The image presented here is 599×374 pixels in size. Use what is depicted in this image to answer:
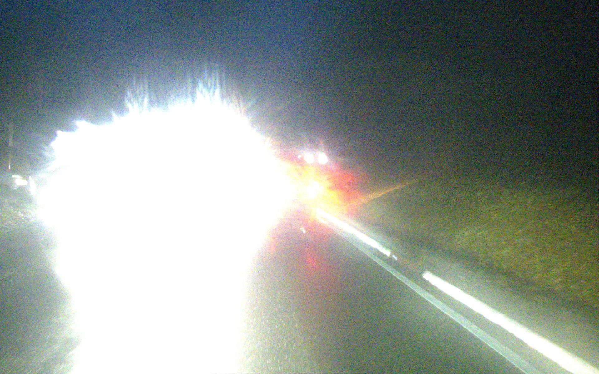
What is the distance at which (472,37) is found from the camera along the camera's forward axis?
125ft

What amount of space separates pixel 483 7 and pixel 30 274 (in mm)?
19977

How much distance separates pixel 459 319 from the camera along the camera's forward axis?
36.3 ft

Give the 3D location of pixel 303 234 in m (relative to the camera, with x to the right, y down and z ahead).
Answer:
(0.12, 1.08, 22.42)

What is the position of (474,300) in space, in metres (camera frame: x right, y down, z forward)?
(1.90, 1.26, 11.52)

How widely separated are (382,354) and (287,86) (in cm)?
6843

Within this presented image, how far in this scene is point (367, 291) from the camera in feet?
43.6

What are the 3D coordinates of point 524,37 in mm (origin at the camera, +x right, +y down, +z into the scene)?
(6599, -4191, 31009)

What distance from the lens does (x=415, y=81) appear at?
4574 centimetres

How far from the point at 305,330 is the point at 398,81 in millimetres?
40757

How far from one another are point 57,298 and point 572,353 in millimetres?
6096

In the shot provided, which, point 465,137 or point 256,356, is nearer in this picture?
point 256,356

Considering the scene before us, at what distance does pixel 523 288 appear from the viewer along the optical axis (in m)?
12.9

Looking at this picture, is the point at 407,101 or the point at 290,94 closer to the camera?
the point at 407,101

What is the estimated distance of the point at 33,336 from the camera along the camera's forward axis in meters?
9.35

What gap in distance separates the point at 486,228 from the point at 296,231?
4.69 meters

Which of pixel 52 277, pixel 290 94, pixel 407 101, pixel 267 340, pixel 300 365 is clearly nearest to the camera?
pixel 300 365

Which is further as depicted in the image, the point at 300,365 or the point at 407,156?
the point at 407,156

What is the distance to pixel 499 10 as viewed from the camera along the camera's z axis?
101 ft

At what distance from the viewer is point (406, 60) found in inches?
1944

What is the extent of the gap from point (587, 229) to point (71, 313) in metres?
7.54

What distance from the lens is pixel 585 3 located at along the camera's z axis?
22.7 m

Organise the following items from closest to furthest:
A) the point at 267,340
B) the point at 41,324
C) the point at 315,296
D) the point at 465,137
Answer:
the point at 267,340 → the point at 41,324 → the point at 315,296 → the point at 465,137
